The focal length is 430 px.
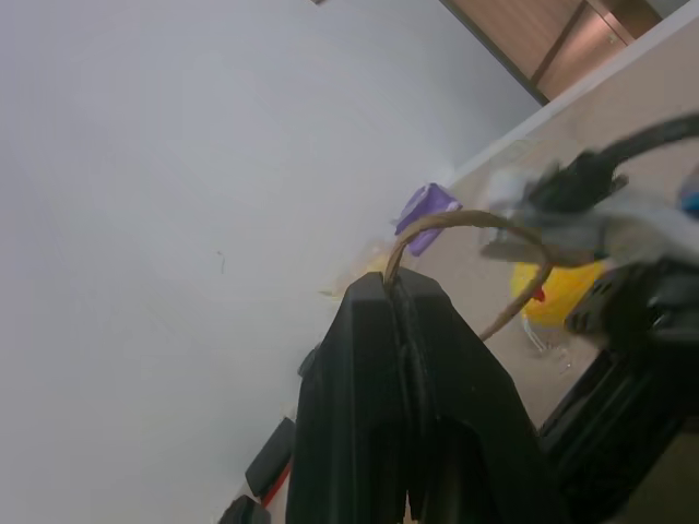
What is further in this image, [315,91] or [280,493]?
[315,91]

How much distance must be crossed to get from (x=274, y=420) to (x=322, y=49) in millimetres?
719

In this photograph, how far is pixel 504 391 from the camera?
63 mm

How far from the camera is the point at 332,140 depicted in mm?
835

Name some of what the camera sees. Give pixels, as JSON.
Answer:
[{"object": "beige twine handle", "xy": [462, 218]}]

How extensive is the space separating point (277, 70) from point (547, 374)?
76.1cm

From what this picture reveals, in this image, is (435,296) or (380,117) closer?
(435,296)

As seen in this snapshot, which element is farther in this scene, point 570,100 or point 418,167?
point 418,167

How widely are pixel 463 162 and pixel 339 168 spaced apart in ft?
1.006

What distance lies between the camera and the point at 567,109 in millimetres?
626

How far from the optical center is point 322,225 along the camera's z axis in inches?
30.94

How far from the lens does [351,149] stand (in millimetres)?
844

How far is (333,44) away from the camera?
0.891 m

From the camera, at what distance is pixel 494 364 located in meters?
0.066

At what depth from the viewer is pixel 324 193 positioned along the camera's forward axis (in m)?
0.803

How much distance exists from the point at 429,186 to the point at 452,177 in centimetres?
19.5

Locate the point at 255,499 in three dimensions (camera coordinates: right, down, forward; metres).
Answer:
(-0.122, 0.299, 0.529)

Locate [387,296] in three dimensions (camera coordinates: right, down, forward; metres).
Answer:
(0.006, 0.007, 0.080)
